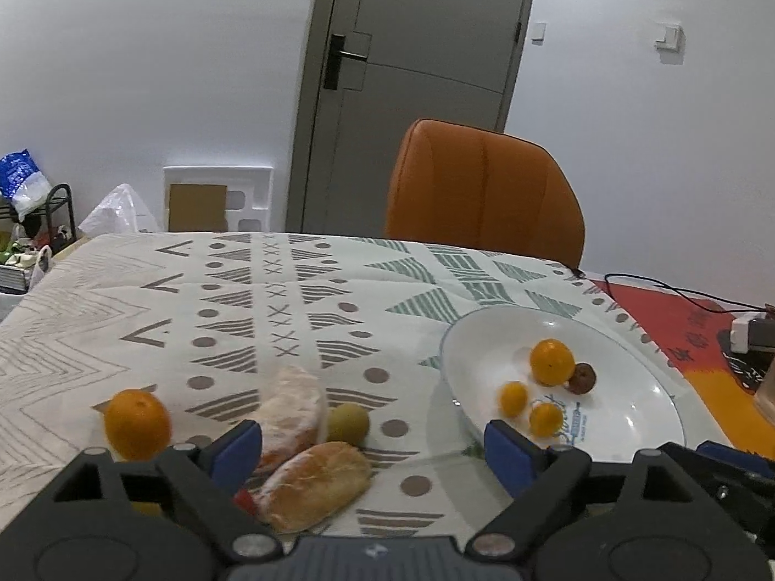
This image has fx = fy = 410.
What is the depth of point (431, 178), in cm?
70.8
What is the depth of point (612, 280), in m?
0.608
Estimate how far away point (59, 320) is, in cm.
28.3
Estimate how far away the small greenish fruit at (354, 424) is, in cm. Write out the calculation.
Real size ≈ 2.6 cm
Opposite edges: (327, 419), (370, 427)
Apparent size = √((370 - 327)² + (427 - 419)²) = 44 px
Depth = focal length × real size / apparent size = 410 × 2.6 / 44 = 24.2 cm
